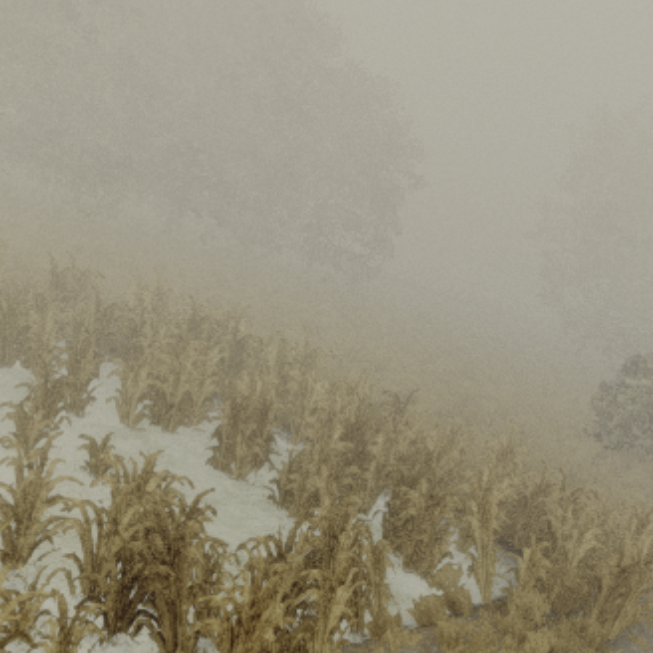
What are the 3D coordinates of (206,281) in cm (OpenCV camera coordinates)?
(-460, -153, 2698)

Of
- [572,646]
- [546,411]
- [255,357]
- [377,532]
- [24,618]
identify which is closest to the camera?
[24,618]

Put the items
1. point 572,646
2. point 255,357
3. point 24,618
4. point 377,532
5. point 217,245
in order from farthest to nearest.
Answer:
point 217,245, point 255,357, point 377,532, point 572,646, point 24,618

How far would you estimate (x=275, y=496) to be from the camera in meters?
10.6

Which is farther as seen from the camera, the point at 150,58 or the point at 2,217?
the point at 150,58

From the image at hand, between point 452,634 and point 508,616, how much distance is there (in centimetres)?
143

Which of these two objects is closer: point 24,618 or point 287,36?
point 24,618

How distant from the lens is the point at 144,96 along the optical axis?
32.4 m

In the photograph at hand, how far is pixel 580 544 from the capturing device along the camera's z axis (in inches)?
375

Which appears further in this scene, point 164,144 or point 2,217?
point 164,144

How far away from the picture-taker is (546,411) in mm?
24465

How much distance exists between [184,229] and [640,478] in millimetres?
33274

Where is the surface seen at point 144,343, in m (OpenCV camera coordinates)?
(-3.67, 0.48, 13.92)

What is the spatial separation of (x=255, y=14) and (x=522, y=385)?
20908 millimetres

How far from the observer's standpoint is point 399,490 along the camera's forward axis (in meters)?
10.1

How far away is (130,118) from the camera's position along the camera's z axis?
1271 inches

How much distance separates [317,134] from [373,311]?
9.92 meters

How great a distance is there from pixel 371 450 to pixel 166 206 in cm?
2461

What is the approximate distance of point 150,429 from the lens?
509 inches

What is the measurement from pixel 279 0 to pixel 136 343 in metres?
24.6
